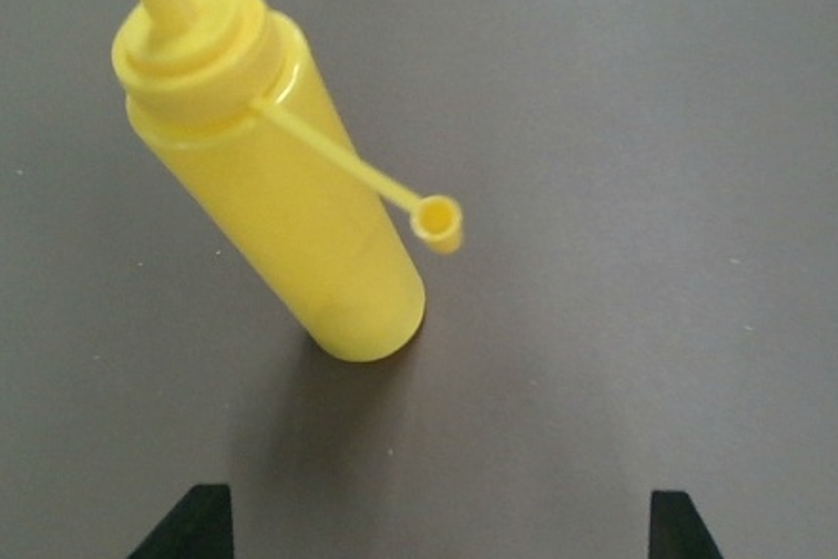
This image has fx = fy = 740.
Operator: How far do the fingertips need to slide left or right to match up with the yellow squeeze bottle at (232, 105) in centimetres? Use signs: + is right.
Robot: -4.9
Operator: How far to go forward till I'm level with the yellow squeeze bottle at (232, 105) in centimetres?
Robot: 1.4
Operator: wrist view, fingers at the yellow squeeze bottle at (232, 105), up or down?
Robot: up
